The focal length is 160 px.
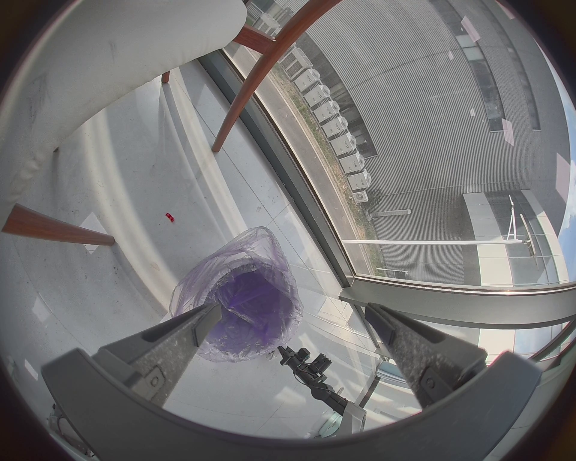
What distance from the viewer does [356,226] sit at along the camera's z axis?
717 mm

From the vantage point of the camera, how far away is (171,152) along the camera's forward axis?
1.236 ft

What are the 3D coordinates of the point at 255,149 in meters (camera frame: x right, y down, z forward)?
(-0.135, -0.328, 0.570)

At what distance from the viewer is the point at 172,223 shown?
0.393m

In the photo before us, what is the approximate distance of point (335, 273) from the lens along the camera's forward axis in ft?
3.080

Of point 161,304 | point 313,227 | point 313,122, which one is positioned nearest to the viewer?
point 161,304

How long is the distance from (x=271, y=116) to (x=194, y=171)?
14.64 inches

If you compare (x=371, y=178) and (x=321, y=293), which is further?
(x=321, y=293)

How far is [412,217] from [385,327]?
63.0 centimetres

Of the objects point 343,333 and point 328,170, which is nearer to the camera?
point 328,170

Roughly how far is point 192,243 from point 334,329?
104.4 cm

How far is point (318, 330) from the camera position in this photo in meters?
0.842

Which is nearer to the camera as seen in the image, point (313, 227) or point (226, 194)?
point (226, 194)

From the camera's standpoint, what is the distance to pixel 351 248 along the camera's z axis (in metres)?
0.842

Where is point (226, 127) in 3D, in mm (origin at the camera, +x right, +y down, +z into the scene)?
(-171, -281, 353)

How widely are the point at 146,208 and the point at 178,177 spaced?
0.133m

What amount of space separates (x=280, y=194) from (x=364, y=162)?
14.06 inches

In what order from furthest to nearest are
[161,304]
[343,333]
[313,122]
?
[343,333] → [313,122] → [161,304]

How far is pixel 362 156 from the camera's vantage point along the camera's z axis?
0.487 m

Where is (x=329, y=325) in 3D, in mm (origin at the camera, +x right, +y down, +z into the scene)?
(268, 620, 921)

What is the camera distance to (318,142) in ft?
1.767

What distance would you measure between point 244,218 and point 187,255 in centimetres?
23.2

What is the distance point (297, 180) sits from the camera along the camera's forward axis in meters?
0.648
